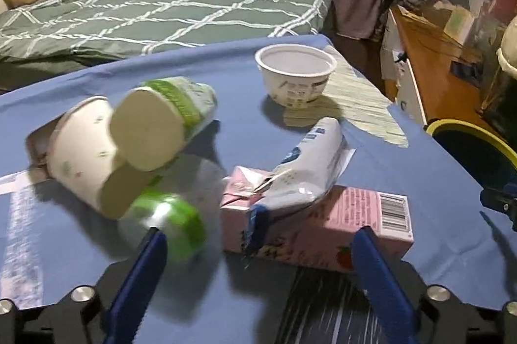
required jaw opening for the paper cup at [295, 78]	7 cm
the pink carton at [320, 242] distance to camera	17 cm
